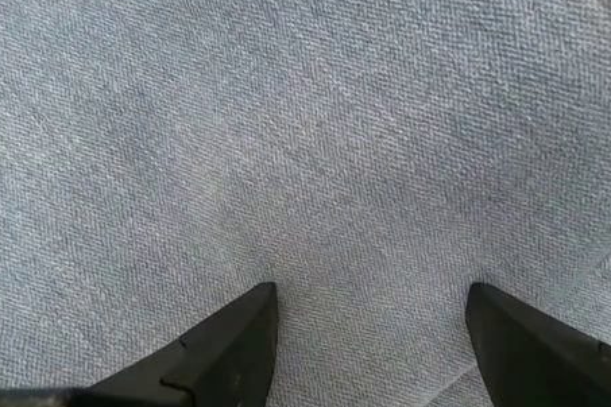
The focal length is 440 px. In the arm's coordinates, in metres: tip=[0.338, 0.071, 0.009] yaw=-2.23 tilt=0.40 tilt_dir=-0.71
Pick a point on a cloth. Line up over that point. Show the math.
Cloth: at (374, 146)
Going straight down, the gripper lands at: (372, 303)
Offset right in the picture ≈ -0.001 m
Offset up in the picture ≈ 0.039 m
Picture right, in the arm's axes = (cos(yaw), sin(yaw)) = (cos(-2.23), sin(-2.23)) = (-0.612, -0.790)
Picture up, in the arm's axes = (-sin(yaw), cos(yaw)) = (0.790, -0.612)
Move = offset right × picture right + offset up × picture up = -0.001 × (-0.612, -0.790) + 0.039 × (0.790, -0.612) = (0.031, -0.023) m
Target = tip + move = (0.338, 0.071) + (0.031, -0.023) = (0.369, 0.048) m
Distance to move = √(0.031² + (-0.023)²) = 0.039 m
Lined up before the move (within 0.02 m)? 0.039 ≥ 0.02, so no
